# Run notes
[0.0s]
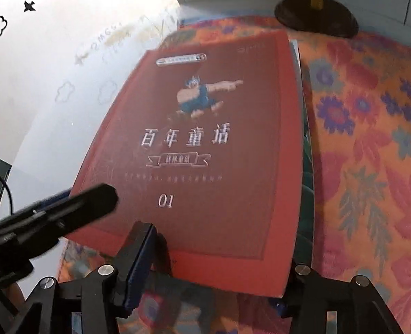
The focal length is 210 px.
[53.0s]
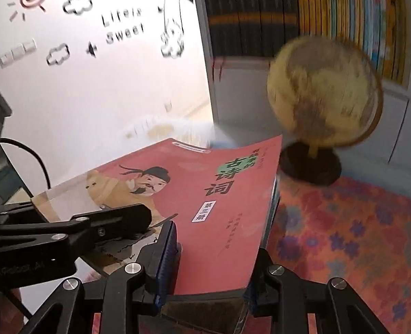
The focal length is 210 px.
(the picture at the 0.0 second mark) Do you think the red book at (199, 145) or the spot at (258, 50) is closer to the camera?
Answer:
the red book at (199, 145)
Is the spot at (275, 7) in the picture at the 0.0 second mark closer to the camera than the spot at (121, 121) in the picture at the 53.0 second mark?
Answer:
yep
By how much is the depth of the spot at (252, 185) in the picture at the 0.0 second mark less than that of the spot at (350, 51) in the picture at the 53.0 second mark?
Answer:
4.4 inches
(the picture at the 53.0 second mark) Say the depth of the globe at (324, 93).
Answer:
9.2 inches
